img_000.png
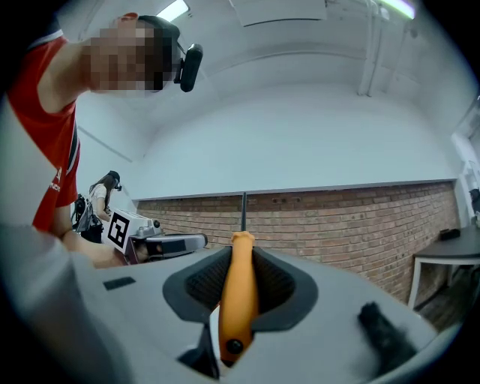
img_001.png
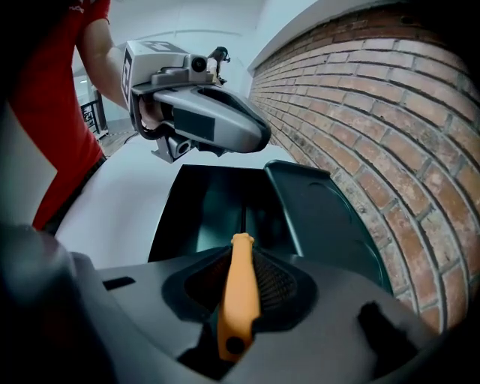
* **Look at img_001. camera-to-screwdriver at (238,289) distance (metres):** 0.076
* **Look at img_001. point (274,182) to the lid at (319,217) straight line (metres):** 0.072
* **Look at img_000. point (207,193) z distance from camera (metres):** 1.008
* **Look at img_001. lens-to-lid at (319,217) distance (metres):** 0.117
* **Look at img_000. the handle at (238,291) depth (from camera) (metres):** 0.073
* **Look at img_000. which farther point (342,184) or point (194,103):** point (194,103)
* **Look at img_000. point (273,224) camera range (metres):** 0.873
